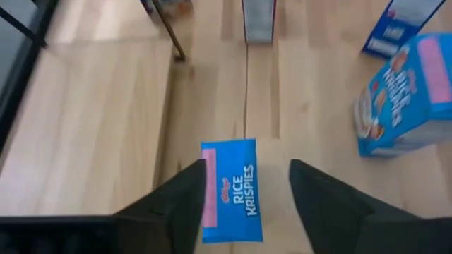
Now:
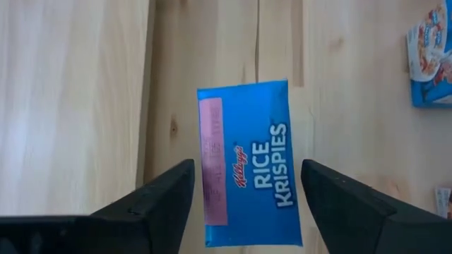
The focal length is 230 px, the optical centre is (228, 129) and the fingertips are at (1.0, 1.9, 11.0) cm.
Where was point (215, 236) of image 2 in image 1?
[208, 234]
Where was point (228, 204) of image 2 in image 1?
[217, 213]
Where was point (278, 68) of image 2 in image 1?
[261, 125]
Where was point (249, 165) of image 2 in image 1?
[230, 189]
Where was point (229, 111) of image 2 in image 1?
[220, 157]
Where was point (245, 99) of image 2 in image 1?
[229, 150]
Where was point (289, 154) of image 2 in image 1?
[255, 183]
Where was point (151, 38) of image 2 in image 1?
[167, 100]
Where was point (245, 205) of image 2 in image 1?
[227, 214]
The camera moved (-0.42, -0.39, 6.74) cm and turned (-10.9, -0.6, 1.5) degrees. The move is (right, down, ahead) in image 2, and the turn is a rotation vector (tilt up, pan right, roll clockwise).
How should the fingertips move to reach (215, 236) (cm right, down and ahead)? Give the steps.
In image 1: (208, 234)
Lens distortion: small
Without the rotation = (208, 234) rotated by (10.9, 0.6, -1.5) degrees = (214, 185)
Shift in y = 185 - 236 = -51 px
Pixels from centre = 185 - 129 = 56 px
Depth = (focal length * move down - pixels from centre * move ahead) / shift = (230 * (-0.39) - 56 * 6.74) / (-51) = (-89.7 - 377.44) / (-51) = -467.14 / (-51) = 9.2 cm
Right of the camera = (x - centre x) * depth / focal length = (215 - 228) * 9.2 / 230 = -0.5 cm
Down from the camera = (y - centre y) * depth / focal length = (236 - 129) * 9.2 / 230 = 4.3 cm
Offset = (right, down, depth) - fingertips = (-0.5, 4.3, 9.2) - (1.0, 1.9, 11.0) = (-1.5, 2.4, -1.8) cm
If I closed now, would that point be between the fingertips? maybe
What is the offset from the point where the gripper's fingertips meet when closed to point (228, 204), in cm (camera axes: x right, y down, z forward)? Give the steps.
In image 1: (217, 213)
Lens distortion: small
Without the rotation = (217, 213) rotated by (10.9, 0.6, -1.5) degrees = (221, 166)
Shift in y = 166 - 204 = -38 px
Pixels from centre = 166 - 129 = 37 px
Depth = (focal length * move down - pixels from centre * move ahead) / shift = (230 * (-0.39) - 37 * 6.74) / (-38) = (-89.7 - 249.38) / (-38) = -339.08 / (-38) = 8.9 cm
Right of the camera = (x - centre x) * depth / focal length = (228 - 228) * 8.9 / 230 = 0.0 cm
Down from the camera = (y - centre y) * depth / focal length = (204 - 129) * 8.9 / 230 = 2.9 cm
Offset = (right, down, depth) - fingertips = (0.0, 2.9, 8.9) - (1.0, 1.9, 11.0) = (-1.0, 1.0, -2.1) cm
If I closed now, would that point be between the fingertips? yes
